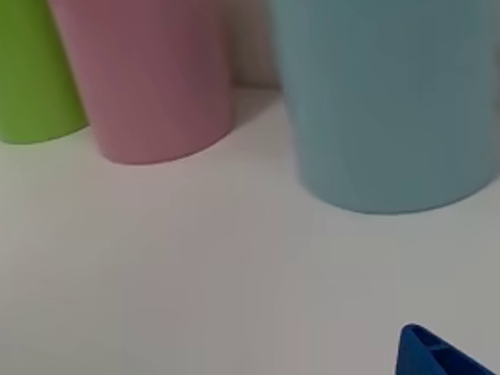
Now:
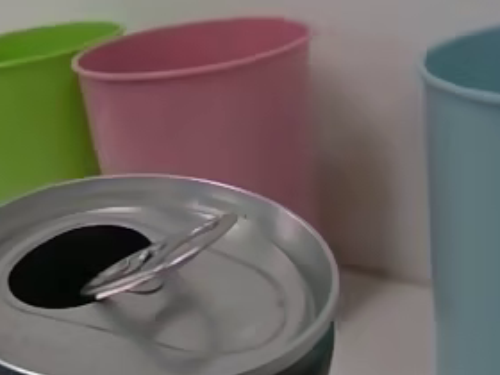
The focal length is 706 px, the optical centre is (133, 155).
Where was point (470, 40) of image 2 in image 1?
out of view
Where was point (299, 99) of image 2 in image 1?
out of view
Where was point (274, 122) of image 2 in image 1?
out of view
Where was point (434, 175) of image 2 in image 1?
out of view
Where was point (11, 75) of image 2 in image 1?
out of view
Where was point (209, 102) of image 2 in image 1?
out of view
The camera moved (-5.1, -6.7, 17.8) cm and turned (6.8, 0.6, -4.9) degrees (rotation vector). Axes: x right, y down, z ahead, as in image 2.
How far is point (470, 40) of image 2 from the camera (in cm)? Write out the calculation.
Match in image 1: out of view, so can't triangulate
Depth ≈ 38.2 cm
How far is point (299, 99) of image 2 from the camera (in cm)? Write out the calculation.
Match in image 1: out of view, so can't triangulate
Depth ≈ 45.4 cm
